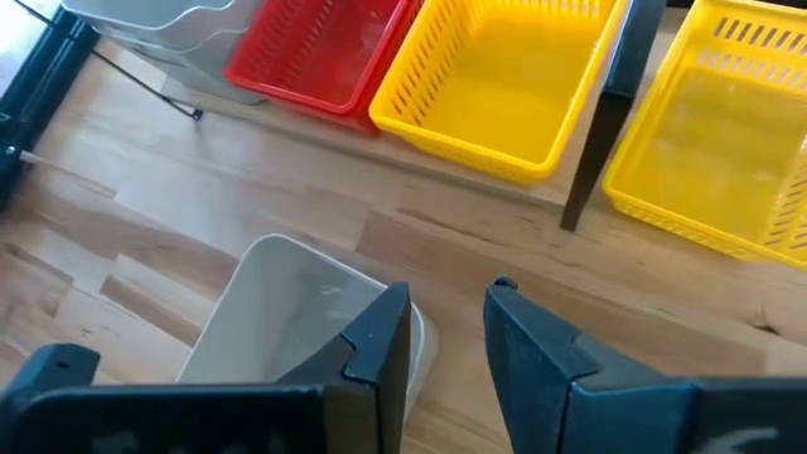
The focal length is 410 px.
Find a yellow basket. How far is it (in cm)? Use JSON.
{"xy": [488, 83], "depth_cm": 30.1}
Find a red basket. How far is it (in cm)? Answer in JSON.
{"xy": [318, 48], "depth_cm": 34.8}
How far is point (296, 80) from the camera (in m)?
0.339
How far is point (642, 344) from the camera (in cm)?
26.7
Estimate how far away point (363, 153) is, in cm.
36.4
